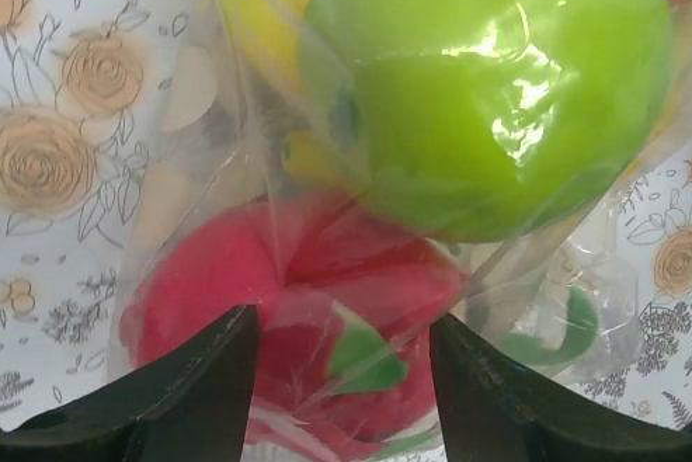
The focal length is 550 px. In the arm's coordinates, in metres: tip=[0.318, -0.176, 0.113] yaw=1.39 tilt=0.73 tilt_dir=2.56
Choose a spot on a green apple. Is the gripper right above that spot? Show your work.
Green apple: pixel (484, 51)
Spot straight below the gripper: (338, 317)
Offset right in the picture ≈ 0.012 m
Offset up in the picture ≈ 0.063 m
Picture right, in the arm's axes = (cos(yaw), sin(yaw)) = (cos(1.39), sin(1.39)) = (0.180, 0.984)
Picture up, in the arm's axes = (-sin(yaw), cos(yaw)) = (-0.984, 0.180)
Move = offset right * picture right + offset up * picture up = 0.012 * (0.180, 0.984) + 0.063 * (-0.984, 0.180) = (-0.060, 0.023) m
New position = tip + move = (0.318, -0.176) + (-0.060, 0.023) = (0.258, -0.153) m
Distance to move = sqrt((-0.060)^2 + 0.023^2) = 0.064 m
Lined up (within 0.02 m)? 0.064 >= 0.02, so no
